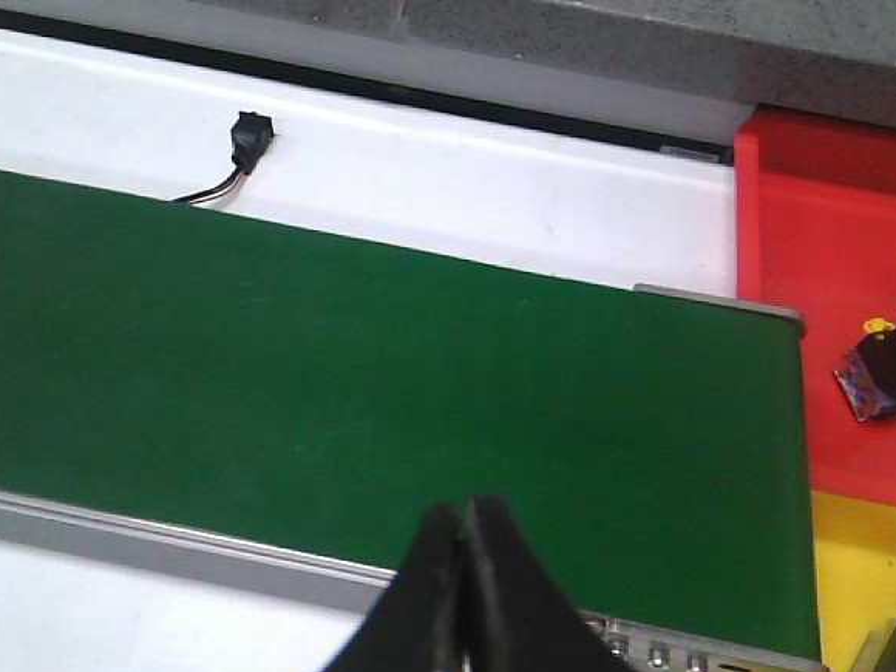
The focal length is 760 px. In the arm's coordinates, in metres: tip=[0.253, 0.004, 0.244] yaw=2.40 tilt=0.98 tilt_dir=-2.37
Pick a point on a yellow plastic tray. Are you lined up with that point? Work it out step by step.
Yellow plastic tray: pixel (885, 560)
Spot straight below the gripper: below the image
Offset right in the image: about 0.211 m
Offset up in the image: about 0.085 m
Image right, in the arm's axes = (cos(yaw), sin(yaw)) = (cos(2.40), sin(2.40)) = (-0.737, 0.675)
Image up, in the arm's axes = (-sin(yaw), cos(yaw)) = (-0.675, -0.737)
Move = offset right * image right + offset up * image up = 0.211 * (-0.737, 0.675) + 0.085 * (-0.675, -0.737) = (-0.213, 0.080) m
Target = tip + move = (0.253, 0.004) + (-0.213, 0.080) = (0.040, 0.084) m
Length of the move = sqrt((-0.213)^2 + 0.080^2) = 0.228 m
Lined up (within 0.02 m)? 0.228 >= 0.02, so no
